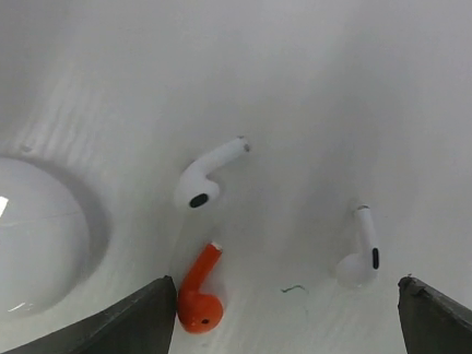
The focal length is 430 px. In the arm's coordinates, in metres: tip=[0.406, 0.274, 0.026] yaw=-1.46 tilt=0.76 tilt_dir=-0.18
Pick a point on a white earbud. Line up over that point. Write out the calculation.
White earbud: pixel (358, 268)
Where the gripper would land: (277, 276)
Gap right in the image ≈ 0.033 m
Gap up in the image ≈ 0.001 m
Image right, in the arm's axes = (cos(yaw), sin(yaw)) = (cos(-1.46), sin(-1.46)) = (0.111, -0.994)
Image up, in the arm's axes = (-sin(yaw), cos(yaw)) = (0.994, 0.111)
Move = gap right * image right + gap up * image up = 0.033 * (0.111, -0.994) + 0.001 * (0.994, 0.111) = (0.005, -0.033) m
New position = tip + move = (0.406, 0.274) + (0.005, -0.033) = (0.411, 0.241) m
Distance to move = sqrt(0.005^2 + (-0.033)^2) = 0.033 m
Lined up before moving (within 0.02 m)? 0.033 >= 0.02, so no
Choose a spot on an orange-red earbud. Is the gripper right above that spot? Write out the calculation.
Orange-red earbud: pixel (200, 311)
Where the gripper would land: (277, 276)
Gap right in the image ≈ -0.030 m
Gap up in the image ≈ -0.009 m
Image right, in the arm's axes = (cos(yaw), sin(yaw)) = (cos(-1.46), sin(-1.46)) = (0.111, -0.994)
Image up, in the arm's axes = (-sin(yaw), cos(yaw)) = (0.994, 0.111)
Move = gap right * image right + gap up * image up = -0.030 * (0.111, -0.994) + (-0.009) * (0.994, 0.111) = (-0.012, 0.029) m
New position = tip + move = (0.406, 0.274) + (-0.012, 0.029) = (0.394, 0.303) m
Distance to move = sqrt((-0.012)^2 + 0.029^2) = 0.031 m
Lined up (within 0.02 m)? 0.031 >= 0.02, so no
